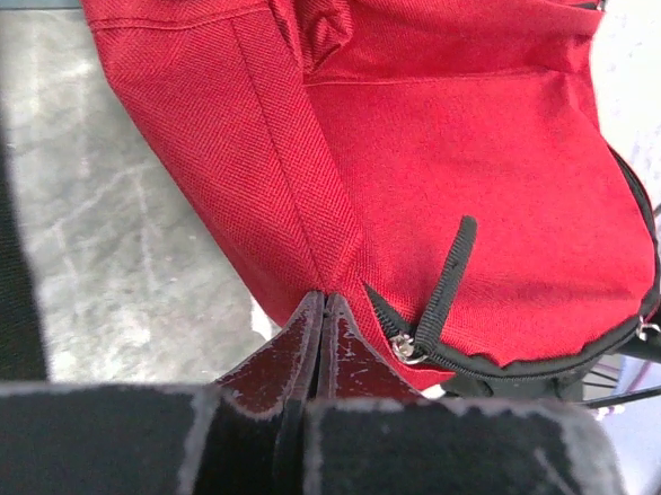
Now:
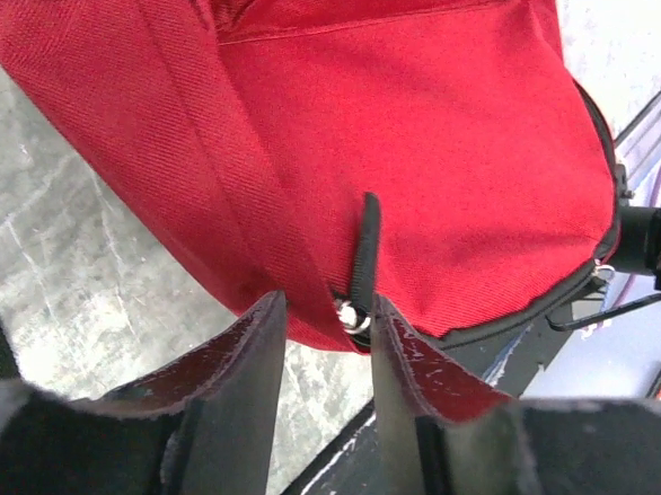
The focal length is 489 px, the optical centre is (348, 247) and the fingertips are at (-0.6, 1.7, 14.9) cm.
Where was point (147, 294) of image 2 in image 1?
[171, 314]
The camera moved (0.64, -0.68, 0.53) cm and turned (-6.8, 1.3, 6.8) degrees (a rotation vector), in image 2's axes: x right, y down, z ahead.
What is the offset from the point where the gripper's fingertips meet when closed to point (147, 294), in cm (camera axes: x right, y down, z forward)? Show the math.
Same point in image 1: (171, 314)
Lens distortion: small
Corrected for the turn = (171, 314) rotated by (6.8, -1.3, -6.8) degrees = (166, 277)
Disparity in x = 166 - 147 = 19 px
Pixels from centre = 166 - 348 = -182 px
Depth = (focal length * move right - pixels from centre * move ahead) / disparity = (489 * 0.64 - (-182) * 0.53) / 19 = (312.96 - (-96.46)) / 19 = 409.42 / 19 = 21.5 cm
Right of the camera = (x - centre x) * depth / focal length = (147 - 348) * 21.5 / 489 = -8.8 cm
Down from the camera = (y - centre y) * depth / focal length = (294 - 247) * 21.5 / 489 = 2.1 cm
From the fingertips = (right, down, depth) - fingertips = (-8.8, 2.1, 21.5) - (-0.6, 1.7, 14.9) = (-8.2, 0.4, 6.6) cm
Is that point where the fingertips would close? no
